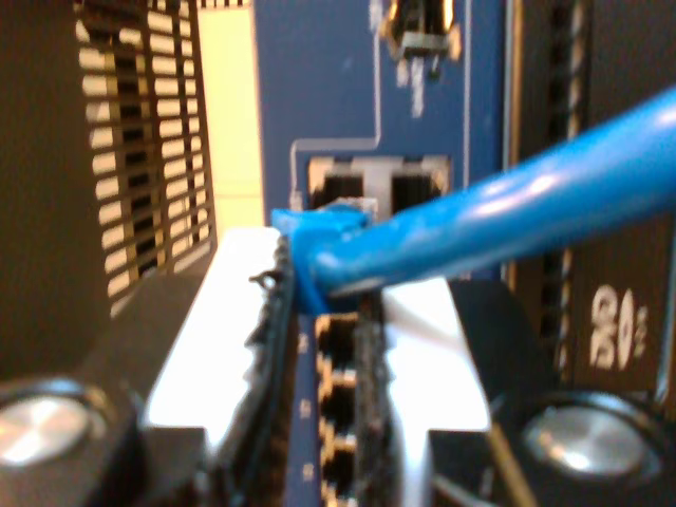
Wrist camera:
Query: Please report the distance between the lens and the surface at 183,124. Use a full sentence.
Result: From the lens, the surface at 183,124 is about 0.479 meters away.
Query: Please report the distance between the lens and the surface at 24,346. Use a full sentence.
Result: From the lens, the surface at 24,346 is about 0.296 meters away.
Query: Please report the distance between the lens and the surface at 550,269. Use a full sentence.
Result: From the lens, the surface at 550,269 is about 0.111 meters away.
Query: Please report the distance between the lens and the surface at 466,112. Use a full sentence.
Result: From the lens, the surface at 466,112 is about 0.116 meters away.
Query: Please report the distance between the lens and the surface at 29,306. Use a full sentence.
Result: From the lens, the surface at 29,306 is about 0.299 meters away.
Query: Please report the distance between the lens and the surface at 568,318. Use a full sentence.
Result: From the lens, the surface at 568,318 is about 0.111 meters away.
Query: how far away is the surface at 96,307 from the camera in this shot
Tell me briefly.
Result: The camera depth at the surface at 96,307 is 0.355 meters.
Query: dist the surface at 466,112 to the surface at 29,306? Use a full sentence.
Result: The 3D distance between the surface at 466,112 and the surface at 29,306 comes to 0.254 meters.
